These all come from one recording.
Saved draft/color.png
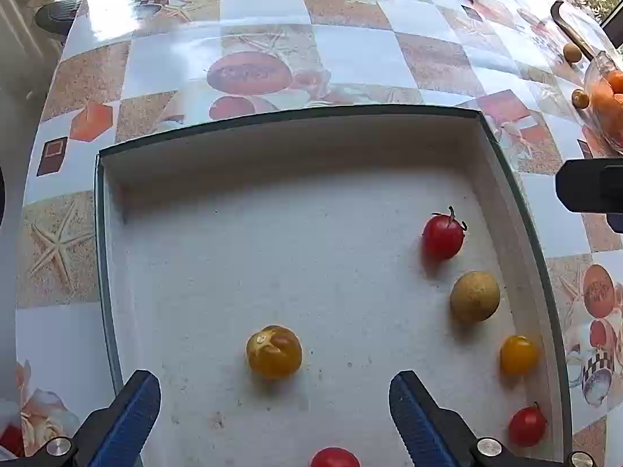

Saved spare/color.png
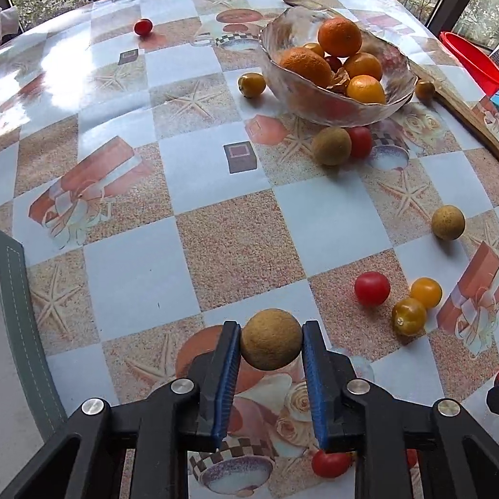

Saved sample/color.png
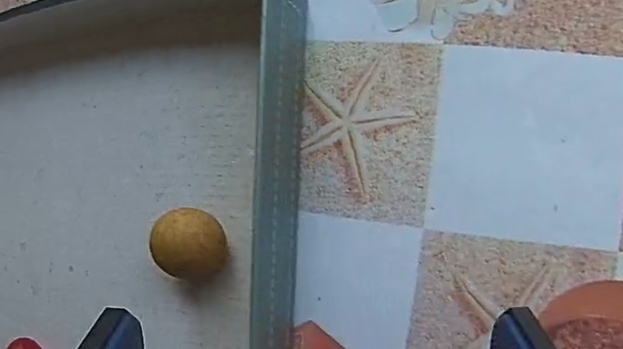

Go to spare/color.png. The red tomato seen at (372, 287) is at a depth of 16.8 cm.
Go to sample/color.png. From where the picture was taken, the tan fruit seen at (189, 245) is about 19.1 cm away.
